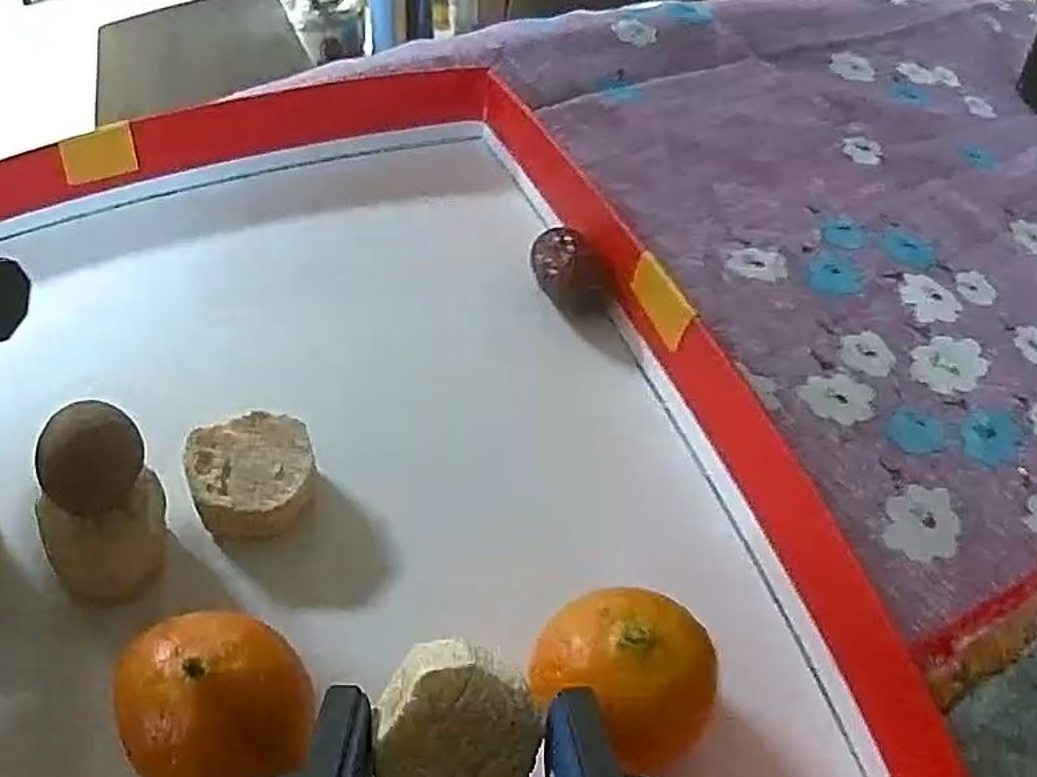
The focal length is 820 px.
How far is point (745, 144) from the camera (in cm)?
28.0
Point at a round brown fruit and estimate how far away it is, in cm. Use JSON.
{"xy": [91, 452], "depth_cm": 14.0}
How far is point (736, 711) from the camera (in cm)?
15.5
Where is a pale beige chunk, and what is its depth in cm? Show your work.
Location: (253, 464)
Opposite edges: (191, 491), (314, 461)
Size in pixels = sqrt((314 - 191)^2 + (491 - 461)^2) = 127 px
Physical size ≈ 2.7 cm
Distance = focal length * physical size / size in pixels = 820 * 2.7 / 127 = 17.4 cm
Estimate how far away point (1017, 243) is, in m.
0.253
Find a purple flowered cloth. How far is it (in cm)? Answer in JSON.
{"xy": [972, 313], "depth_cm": 23.0}
